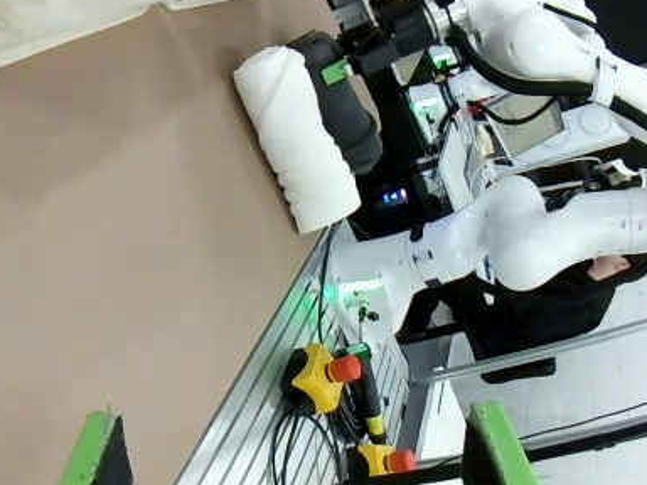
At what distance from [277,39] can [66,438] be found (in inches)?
25.25

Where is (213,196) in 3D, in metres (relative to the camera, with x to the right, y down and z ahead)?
(-0.105, -0.045, 0.578)

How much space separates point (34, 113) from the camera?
1.301 feet

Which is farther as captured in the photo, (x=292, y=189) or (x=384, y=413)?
(x=384, y=413)

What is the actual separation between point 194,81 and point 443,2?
0.380 metres

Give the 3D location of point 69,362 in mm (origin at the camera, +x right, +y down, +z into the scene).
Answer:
(-164, 78, 368)

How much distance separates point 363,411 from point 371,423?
1.06 inches

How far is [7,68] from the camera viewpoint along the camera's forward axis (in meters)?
0.380

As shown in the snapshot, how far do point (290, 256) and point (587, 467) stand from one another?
9.173ft

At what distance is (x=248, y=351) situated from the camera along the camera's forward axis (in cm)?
55.7

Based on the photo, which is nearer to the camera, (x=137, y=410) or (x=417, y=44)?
(x=137, y=410)

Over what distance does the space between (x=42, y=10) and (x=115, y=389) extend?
25.4 cm

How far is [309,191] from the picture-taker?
0.682 m

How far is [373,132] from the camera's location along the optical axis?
2.796 ft

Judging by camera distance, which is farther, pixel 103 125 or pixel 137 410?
pixel 103 125

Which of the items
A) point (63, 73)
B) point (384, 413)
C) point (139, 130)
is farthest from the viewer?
point (384, 413)

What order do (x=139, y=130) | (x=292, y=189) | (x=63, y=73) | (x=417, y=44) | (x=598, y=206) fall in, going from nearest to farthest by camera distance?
1. (x=63, y=73)
2. (x=139, y=130)
3. (x=292, y=189)
4. (x=417, y=44)
5. (x=598, y=206)

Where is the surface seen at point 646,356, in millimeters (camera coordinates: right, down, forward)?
(1858, 639, 3134)

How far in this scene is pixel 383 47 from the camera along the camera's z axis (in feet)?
2.595

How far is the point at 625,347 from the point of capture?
128.91 inches

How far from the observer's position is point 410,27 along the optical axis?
31.01 inches

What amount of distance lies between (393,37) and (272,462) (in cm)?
59.2

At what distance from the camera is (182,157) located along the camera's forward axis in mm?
550
